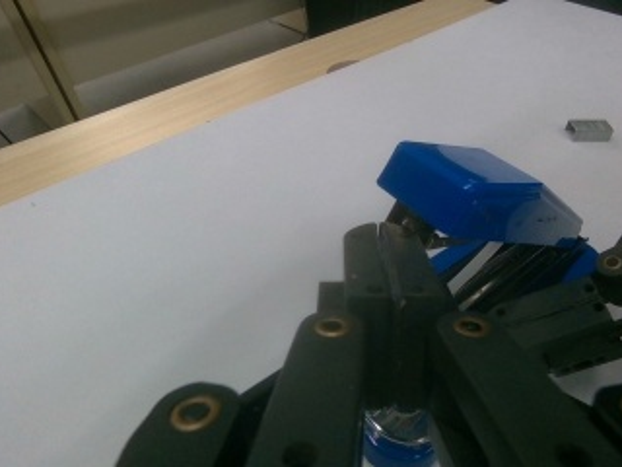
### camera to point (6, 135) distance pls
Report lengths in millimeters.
approx. 1151 millimeters

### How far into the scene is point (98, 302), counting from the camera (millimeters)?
approx. 186 millimeters

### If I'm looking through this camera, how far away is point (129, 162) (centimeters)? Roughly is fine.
approx. 25 centimeters

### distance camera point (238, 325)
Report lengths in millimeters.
approx. 175 millimeters

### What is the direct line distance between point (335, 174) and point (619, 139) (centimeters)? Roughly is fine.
approx. 18 centimeters

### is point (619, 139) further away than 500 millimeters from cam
no

